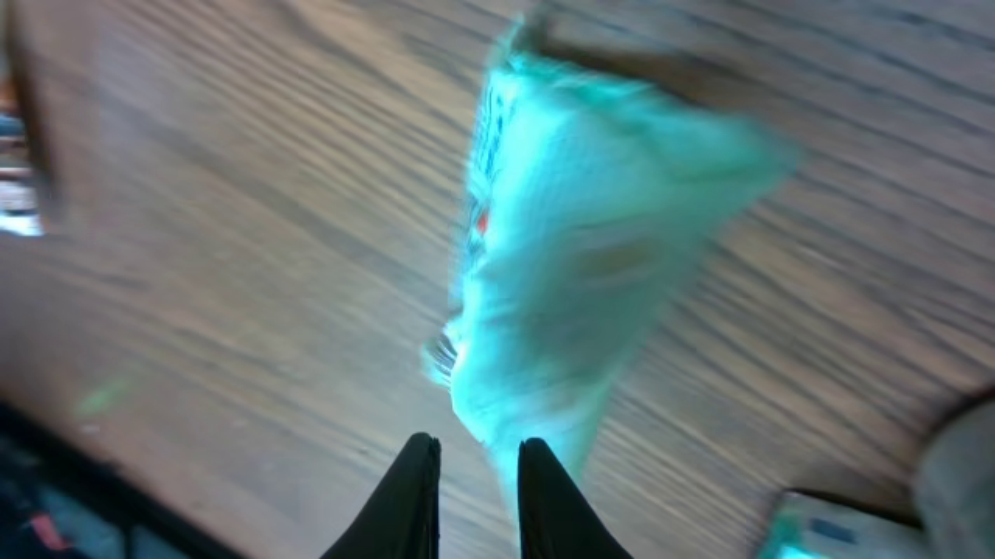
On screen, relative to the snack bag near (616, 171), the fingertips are lower.
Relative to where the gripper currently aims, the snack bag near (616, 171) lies 33 mm to the right and 41 mm up.
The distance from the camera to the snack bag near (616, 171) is 136 mm.
